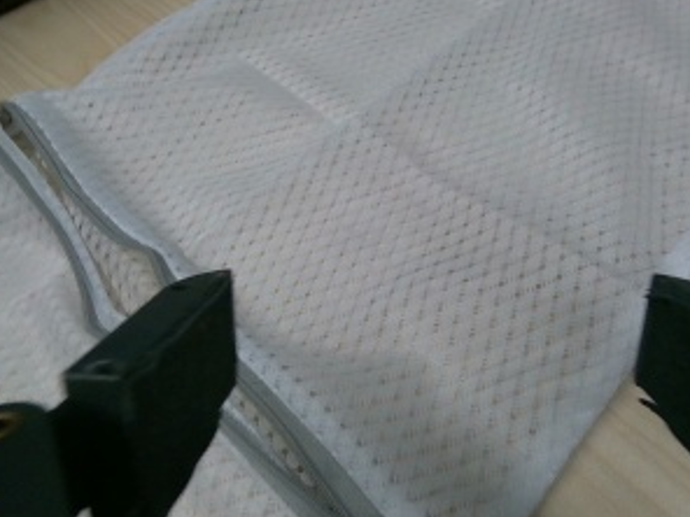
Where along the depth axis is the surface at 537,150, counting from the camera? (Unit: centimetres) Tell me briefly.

20.6 cm from the camera.

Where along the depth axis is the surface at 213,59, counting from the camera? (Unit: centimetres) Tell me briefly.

27.0 cm from the camera.

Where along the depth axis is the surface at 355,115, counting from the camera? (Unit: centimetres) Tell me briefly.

23.2 cm from the camera.

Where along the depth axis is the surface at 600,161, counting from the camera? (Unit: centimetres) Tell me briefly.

19.9 cm from the camera.

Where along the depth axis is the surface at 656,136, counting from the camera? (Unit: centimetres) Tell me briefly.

20.3 cm from the camera.

